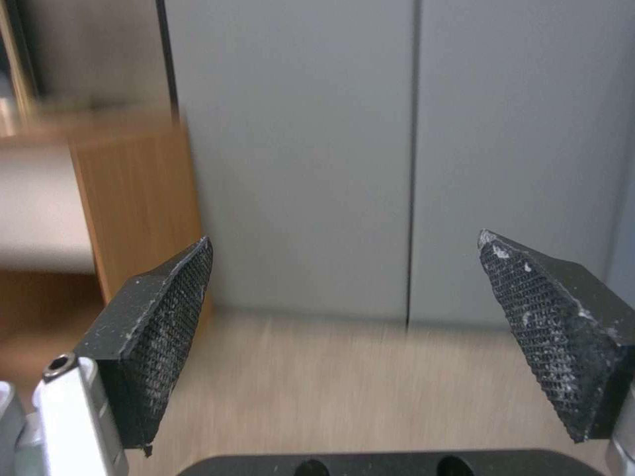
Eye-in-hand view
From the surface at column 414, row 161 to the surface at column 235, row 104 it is 39.4 centimetres.
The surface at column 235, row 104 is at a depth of 70.5 centimetres.
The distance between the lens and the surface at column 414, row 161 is 66.0 centimetres.
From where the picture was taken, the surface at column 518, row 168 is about 61.6 centimetres away.
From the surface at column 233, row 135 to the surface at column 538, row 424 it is 75.1 centimetres.
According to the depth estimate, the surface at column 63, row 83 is 79.7 centimetres from the camera.
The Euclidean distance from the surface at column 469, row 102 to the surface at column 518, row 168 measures 14.1 centimetres.
